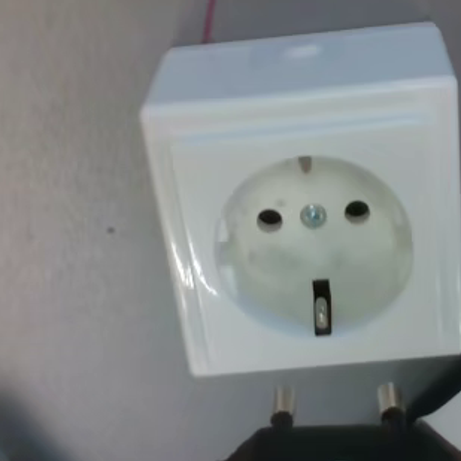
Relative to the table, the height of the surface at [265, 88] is 4.2 centimetres.
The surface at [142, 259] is 0.0 centimetres above the table.
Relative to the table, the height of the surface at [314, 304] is 4.1 centimetres.
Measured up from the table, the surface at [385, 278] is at 4.4 centimetres.
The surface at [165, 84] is 3.3 centimetres above the table.
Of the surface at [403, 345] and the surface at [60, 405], the surface at [403, 345] is higher.
